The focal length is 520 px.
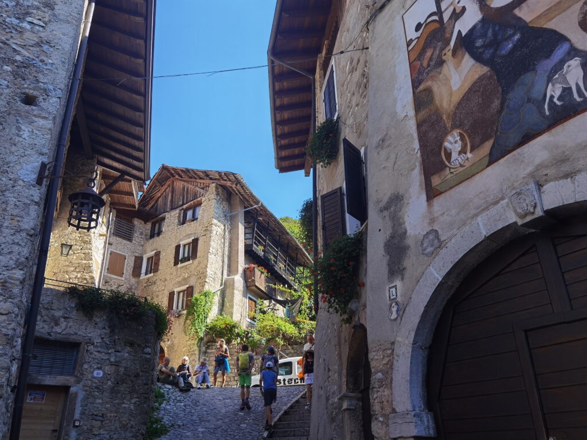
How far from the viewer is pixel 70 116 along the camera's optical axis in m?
8.98

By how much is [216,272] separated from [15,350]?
1632cm

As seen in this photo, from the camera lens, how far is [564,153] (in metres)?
4.37

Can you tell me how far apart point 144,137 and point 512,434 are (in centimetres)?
1214

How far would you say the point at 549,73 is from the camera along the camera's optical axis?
4.70 metres

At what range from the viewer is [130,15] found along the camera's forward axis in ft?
38.8

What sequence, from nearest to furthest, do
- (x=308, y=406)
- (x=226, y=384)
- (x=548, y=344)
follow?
(x=548, y=344) → (x=308, y=406) → (x=226, y=384)

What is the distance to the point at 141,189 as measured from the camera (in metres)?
22.9

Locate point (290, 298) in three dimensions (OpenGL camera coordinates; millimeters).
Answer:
(-140, -4255, -28266)

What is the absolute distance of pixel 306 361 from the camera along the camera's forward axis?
36.1 ft

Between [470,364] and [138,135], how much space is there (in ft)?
38.4

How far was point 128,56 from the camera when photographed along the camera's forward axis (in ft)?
41.2

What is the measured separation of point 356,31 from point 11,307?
292 inches

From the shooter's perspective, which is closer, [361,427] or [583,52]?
[583,52]

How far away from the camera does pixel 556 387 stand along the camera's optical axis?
4.21 metres

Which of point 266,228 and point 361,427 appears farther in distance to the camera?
point 266,228

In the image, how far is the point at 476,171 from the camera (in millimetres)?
5195

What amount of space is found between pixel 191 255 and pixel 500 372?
19998mm

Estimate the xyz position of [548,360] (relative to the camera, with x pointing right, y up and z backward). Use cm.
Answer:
(213, -117, -434)

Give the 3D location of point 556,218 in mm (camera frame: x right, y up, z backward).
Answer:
(2286, 12, -4512)

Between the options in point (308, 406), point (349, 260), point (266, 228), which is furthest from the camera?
point (266, 228)

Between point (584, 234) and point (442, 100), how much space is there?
7.70 ft

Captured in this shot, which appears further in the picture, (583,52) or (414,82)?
(414,82)
